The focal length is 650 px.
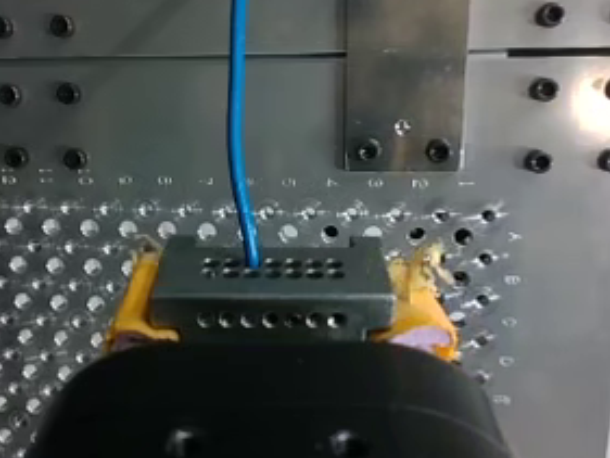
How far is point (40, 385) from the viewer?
0.34m

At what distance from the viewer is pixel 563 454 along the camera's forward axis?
32.2 cm

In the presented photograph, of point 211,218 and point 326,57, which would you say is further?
point 211,218

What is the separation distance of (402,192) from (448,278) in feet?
0.15

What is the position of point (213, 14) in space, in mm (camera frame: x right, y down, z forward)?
(-41, -96, 291)

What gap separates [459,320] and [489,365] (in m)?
0.03

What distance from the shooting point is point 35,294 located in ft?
1.09

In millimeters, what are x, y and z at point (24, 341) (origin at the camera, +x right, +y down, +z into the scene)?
(-149, 60, 339)

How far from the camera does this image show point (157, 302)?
0.11 m

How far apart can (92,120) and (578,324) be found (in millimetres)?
247

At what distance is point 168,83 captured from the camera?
11.81 inches

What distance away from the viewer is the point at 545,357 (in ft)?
1.02

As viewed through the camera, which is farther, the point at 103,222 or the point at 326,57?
the point at 103,222

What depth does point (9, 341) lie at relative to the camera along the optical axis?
34.0 cm

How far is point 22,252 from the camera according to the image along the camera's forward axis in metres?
0.33

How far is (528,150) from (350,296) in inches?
8.00

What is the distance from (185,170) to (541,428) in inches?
8.33

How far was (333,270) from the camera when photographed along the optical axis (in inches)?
4.83

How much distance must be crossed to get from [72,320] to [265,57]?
0.17 m

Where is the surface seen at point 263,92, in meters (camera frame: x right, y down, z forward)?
(-0.019, -0.062, 0.297)
